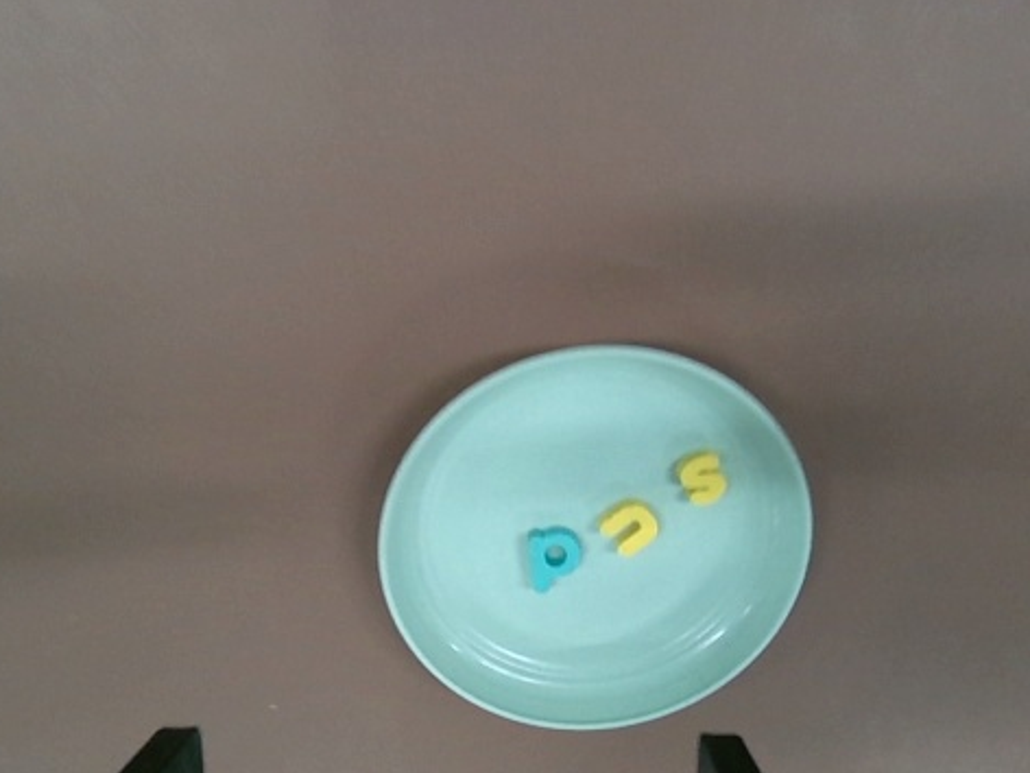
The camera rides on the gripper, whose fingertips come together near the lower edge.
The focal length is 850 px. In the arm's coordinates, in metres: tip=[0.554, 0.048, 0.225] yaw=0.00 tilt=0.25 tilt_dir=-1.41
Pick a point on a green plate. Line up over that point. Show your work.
Green plate: pixel (531, 442)
Where the gripper would land: (462, 408)
Gap right in the image ≈ 0.030 m
Gap up in the image ≈ -0.022 m
Image right, in the arm's axes = (cos(yaw), sin(yaw)) = (cos(0.00), sin(0.00)) = (1.000, 0.000)
Image up, in the arm's axes = (-sin(yaw), cos(yaw)) = (0.000, 1.000)
Move = gap right × image right + gap up × image up = 0.030 × (1.000, 0.000) + (-0.022) × (0.000, 1.000) = (0.030, -0.022) m
Target = tip + move = (0.554, 0.048) + (0.030, -0.022) = (0.584, 0.026) m
Distance to move = √(0.030² + (-0.022)²) = 0.037 m
Lined up already (within 0.02 m)? 0.037 ≥ 0.02, so no
